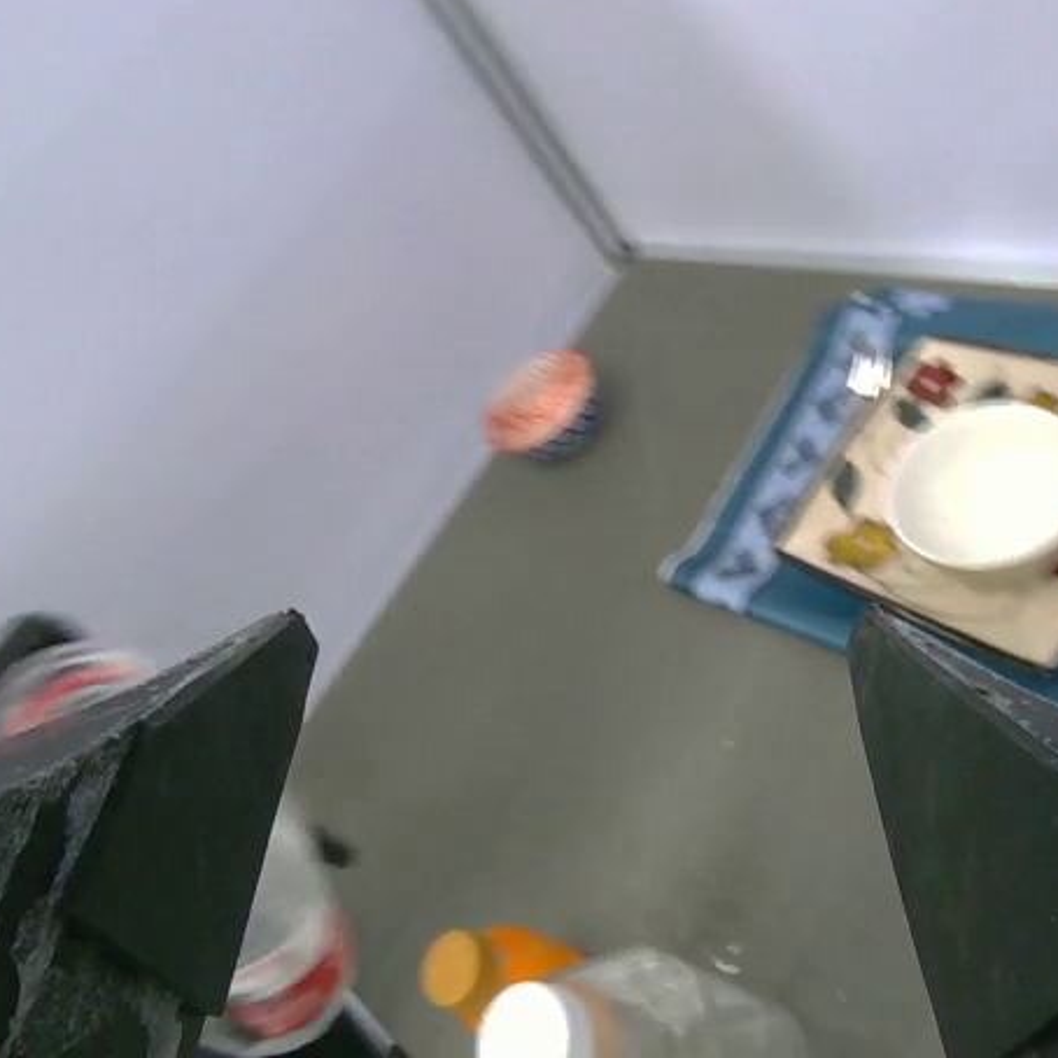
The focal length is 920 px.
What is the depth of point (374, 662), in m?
0.848
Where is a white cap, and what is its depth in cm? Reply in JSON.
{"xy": [534, 1021], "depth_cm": 32.9}
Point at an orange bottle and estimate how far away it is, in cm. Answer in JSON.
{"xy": [471, 965], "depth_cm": 48.3}
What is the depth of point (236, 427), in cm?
80.4
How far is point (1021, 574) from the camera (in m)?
0.526
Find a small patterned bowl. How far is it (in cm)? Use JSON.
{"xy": [544, 411], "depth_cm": 87.1}
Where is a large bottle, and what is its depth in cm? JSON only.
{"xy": [632, 1000], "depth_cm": 36.0}
